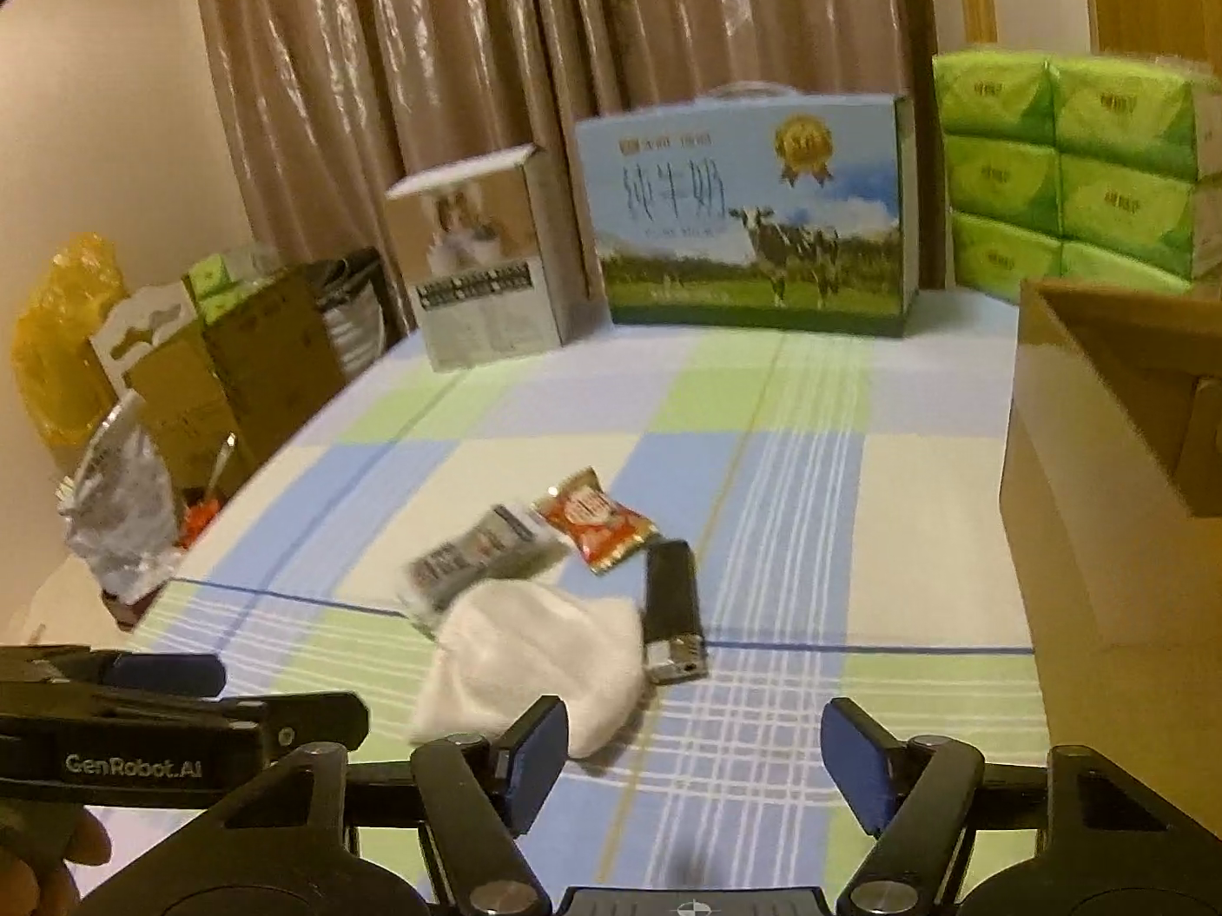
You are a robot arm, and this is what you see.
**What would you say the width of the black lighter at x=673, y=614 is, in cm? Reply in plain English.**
The real-world width of the black lighter at x=673, y=614 is close to 2.7 cm.

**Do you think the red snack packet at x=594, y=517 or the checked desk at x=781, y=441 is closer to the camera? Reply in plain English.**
Of the red snack packet at x=594, y=517 and the checked desk at x=781, y=441, the one in front from the camera's view is the red snack packet.

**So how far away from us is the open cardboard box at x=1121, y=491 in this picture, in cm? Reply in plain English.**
In camera coordinates, the open cardboard box at x=1121, y=491 has a depth of 15.5 cm.

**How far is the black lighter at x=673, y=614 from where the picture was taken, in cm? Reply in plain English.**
From where the picture was taken, the black lighter at x=673, y=614 is about 30.0 cm away.

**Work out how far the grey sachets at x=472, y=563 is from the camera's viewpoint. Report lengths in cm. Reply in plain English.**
The grey sachets at x=472, y=563 appears at a camera distance of 32.5 cm.

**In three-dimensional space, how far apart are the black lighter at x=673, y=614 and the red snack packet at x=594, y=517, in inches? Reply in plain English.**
The vector from the black lighter at x=673, y=614 to the red snack packet at x=594, y=517 has a length of 3.3 in.

